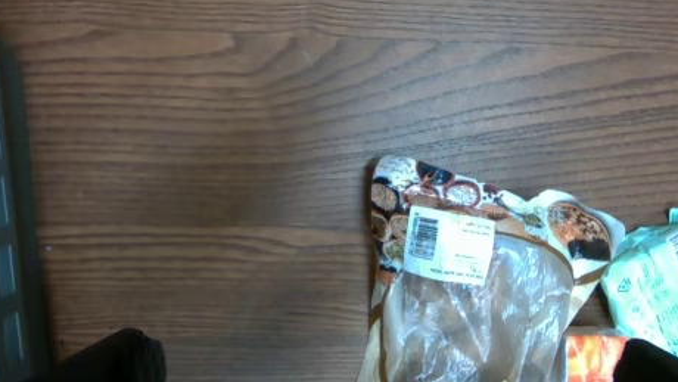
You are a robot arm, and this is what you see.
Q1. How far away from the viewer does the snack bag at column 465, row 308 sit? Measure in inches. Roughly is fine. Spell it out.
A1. eleven inches

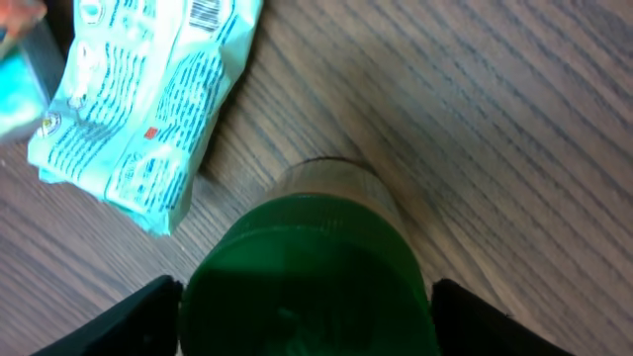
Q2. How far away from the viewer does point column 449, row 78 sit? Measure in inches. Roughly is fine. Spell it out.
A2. five inches

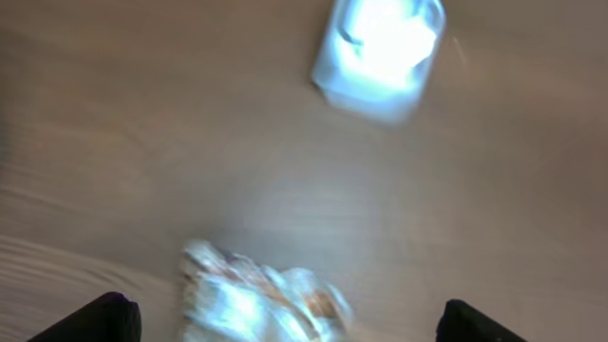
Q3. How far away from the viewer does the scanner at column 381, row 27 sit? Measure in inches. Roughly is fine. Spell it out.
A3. sixteen inches

